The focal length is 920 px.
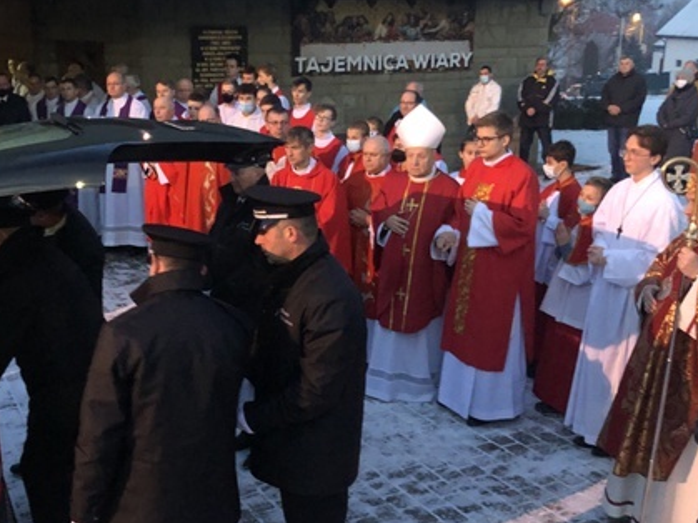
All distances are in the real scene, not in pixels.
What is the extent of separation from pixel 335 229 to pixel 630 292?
7.17 ft

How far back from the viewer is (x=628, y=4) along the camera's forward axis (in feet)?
190

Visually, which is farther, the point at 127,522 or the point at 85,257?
the point at 85,257

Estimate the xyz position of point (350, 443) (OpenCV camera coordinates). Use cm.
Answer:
(1, 73, 364)

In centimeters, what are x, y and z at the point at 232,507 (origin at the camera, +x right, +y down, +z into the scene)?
(-43, 91, 334)

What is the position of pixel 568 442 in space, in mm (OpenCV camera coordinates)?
(1458, 1207, 6201)

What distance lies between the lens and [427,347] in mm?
6855

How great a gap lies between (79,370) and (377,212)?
3.26 meters

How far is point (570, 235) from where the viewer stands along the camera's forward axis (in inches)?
262

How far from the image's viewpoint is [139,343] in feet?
9.99

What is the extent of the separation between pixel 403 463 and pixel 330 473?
2.24 metres

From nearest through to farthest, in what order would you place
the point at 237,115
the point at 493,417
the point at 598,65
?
the point at 493,417, the point at 237,115, the point at 598,65

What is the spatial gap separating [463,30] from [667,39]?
60097 millimetres

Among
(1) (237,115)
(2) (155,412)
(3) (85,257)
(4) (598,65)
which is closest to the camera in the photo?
(2) (155,412)

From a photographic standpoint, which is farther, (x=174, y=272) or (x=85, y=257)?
(x=85, y=257)

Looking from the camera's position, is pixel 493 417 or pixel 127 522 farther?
pixel 493 417

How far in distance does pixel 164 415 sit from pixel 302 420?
0.61 metres

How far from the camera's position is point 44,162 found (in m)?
3.20

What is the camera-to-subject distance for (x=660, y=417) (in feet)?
15.6

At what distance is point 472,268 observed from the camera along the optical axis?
6.38 meters

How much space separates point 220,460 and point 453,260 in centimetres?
364

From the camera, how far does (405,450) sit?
235 inches

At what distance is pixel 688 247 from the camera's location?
4759mm
